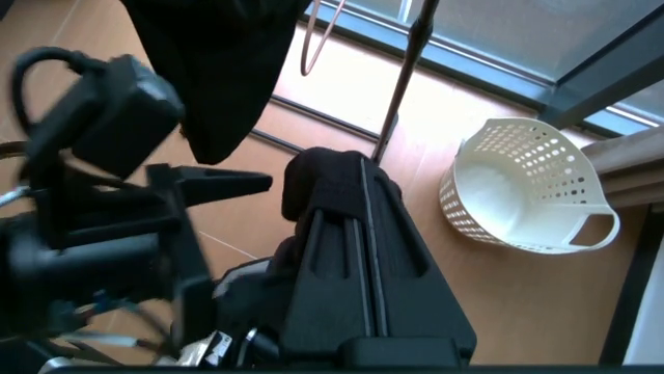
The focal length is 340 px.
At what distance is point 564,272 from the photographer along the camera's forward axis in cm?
121.5

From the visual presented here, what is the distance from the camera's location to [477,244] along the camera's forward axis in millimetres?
1231

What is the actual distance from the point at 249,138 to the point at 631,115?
1446 mm

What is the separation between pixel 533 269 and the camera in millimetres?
1217

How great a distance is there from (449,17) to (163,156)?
1.21 meters

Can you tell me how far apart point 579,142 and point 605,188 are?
0.26 m

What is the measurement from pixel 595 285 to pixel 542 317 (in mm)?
234

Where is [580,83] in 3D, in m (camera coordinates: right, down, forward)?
(0.815, -0.343, 1.069)

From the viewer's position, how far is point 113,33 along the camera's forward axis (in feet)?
4.84

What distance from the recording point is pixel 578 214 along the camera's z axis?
3.136ft

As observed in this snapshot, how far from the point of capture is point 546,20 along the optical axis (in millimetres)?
1010

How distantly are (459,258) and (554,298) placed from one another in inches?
14.59

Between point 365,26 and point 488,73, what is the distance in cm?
51.0

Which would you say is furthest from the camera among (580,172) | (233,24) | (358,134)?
(358,134)

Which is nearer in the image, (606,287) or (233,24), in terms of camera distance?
(233,24)

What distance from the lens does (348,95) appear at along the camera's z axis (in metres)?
1.34

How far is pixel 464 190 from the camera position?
1246mm

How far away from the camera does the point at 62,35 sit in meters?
1.48

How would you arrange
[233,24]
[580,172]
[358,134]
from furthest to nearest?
[358,134], [580,172], [233,24]

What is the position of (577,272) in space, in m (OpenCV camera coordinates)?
(0.912, 0.306, 1.215)

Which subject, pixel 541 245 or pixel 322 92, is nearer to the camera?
pixel 541 245

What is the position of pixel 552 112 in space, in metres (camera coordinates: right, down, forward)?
(0.803, -0.276, 1.189)
